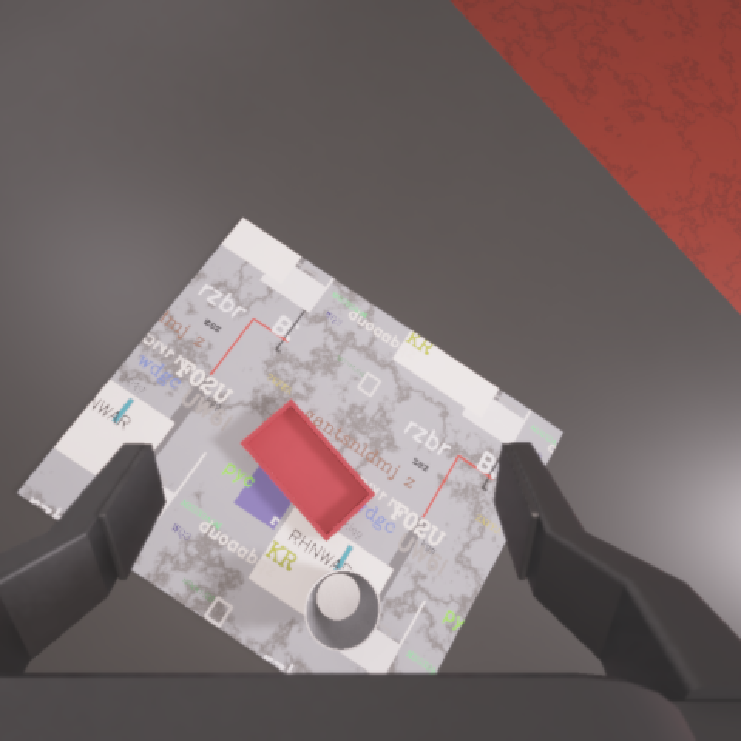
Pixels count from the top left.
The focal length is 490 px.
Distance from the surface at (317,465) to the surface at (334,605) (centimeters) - 10 centimetres
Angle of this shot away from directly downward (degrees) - 15°
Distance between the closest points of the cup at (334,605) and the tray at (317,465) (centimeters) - 2 centimetres
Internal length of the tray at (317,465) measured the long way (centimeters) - 8 centimetres
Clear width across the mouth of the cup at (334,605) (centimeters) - 5 centimetres
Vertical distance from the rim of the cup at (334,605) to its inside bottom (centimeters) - 3 centimetres
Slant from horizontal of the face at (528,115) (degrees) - 0°
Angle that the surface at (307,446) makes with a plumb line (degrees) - 90°
